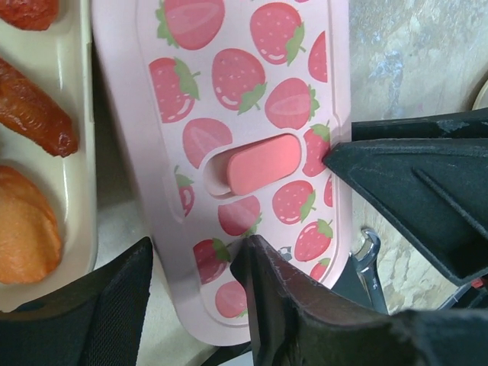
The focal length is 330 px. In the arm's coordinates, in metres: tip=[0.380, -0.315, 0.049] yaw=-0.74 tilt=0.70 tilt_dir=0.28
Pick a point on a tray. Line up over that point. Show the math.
Tray: pixel (47, 53)
Where the gripper would land: (202, 239)
Error right in the picture ≈ -0.055 m
Error up in the picture ≈ 0.080 m
Picture right, in the arm's axes = (cos(yaw), sin(yaw)) = (cos(-0.74), sin(-0.74)) = (0.738, -0.674)
Picture up, in the arm's axes = (-sin(yaw), cos(yaw)) = (0.674, 0.738)
Move = error right × picture right + error up × picture up = -0.055 × (0.738, -0.674) + 0.080 × (0.674, 0.738) = (0.013, 0.096) m
New position = tip + move = (0.380, -0.315) + (0.013, 0.096) = (0.393, -0.219) m
Length of the move = √(0.013² + 0.096²) = 0.097 m
Lined up already (within 0.02 m)? 0.097 ≥ 0.02, so no
